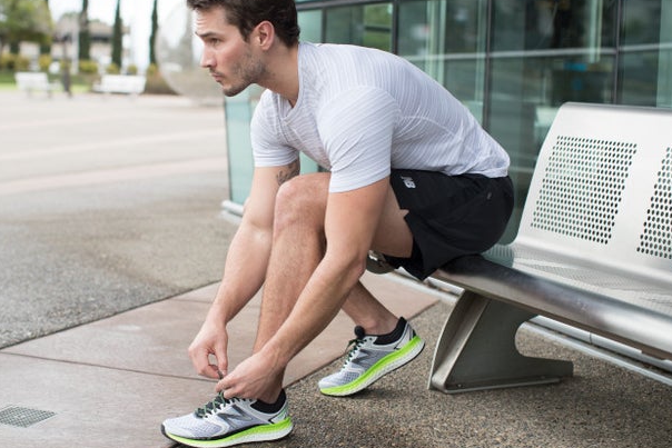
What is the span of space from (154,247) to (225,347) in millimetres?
3450

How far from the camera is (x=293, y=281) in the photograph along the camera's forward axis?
2561mm

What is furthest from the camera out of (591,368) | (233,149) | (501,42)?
(233,149)

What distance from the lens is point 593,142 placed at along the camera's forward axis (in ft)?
10.2

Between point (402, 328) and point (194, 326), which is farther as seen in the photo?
point (194, 326)

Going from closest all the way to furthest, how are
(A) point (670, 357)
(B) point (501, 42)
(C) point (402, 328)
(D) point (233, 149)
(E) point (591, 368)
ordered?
(A) point (670, 357), (C) point (402, 328), (E) point (591, 368), (B) point (501, 42), (D) point (233, 149)

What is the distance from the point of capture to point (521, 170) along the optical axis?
468 cm

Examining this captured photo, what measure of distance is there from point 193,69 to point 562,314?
78.1ft

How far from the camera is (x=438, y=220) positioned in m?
2.74

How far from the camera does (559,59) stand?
4420 mm

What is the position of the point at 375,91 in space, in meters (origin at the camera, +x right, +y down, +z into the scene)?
(0.10, -0.34, 2.48)

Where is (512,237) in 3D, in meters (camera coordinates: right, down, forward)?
(0.85, 0.06, 4.70)

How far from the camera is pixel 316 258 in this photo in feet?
8.48

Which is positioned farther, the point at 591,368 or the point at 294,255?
the point at 591,368

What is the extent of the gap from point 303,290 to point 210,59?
0.66m

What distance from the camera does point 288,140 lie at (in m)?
2.83

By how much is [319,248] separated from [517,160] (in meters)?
2.32

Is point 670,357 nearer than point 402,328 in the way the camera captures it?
Yes

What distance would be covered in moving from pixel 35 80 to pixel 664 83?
1121 inches

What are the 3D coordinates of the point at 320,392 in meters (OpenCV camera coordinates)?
(-0.05, 0.56, 3.21)

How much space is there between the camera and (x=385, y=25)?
17.8 feet

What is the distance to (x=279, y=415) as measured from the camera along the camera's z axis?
8.85ft

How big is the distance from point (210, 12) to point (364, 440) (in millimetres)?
1284
